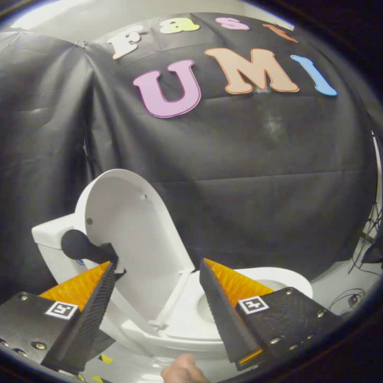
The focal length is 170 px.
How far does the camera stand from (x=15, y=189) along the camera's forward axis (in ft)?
1.261

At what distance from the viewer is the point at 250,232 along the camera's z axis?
74.1 centimetres

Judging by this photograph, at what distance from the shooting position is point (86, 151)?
2.282 feet

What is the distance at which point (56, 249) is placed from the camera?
210 mm

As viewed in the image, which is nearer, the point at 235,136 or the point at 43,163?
the point at 43,163

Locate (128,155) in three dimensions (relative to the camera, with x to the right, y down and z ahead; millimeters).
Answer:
(-305, -207, 815)

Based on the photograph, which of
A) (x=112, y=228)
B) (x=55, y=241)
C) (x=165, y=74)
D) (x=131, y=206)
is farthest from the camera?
(x=165, y=74)

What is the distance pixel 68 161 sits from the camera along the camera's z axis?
585 mm

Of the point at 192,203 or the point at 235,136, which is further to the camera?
the point at 192,203

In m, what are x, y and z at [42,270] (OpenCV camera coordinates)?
(-0.549, 0.353, 0.411)

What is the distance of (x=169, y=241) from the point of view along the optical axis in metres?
0.545

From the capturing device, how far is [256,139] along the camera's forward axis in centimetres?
67.3

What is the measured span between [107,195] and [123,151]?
1.824 feet

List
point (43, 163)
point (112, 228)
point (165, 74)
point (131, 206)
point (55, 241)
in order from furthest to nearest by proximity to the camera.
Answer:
point (165, 74), point (43, 163), point (131, 206), point (112, 228), point (55, 241)

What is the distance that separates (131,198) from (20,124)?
0.623 metres

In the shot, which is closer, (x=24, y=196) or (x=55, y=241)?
(x=55, y=241)

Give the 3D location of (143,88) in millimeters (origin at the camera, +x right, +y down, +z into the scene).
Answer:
(-207, -605, 717)

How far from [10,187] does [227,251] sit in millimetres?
981

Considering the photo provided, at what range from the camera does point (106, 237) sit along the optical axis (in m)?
0.296

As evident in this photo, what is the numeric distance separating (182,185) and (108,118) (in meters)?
0.550

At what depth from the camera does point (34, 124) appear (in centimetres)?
44.7

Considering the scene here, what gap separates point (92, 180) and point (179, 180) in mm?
404

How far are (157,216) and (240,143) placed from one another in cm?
47.9
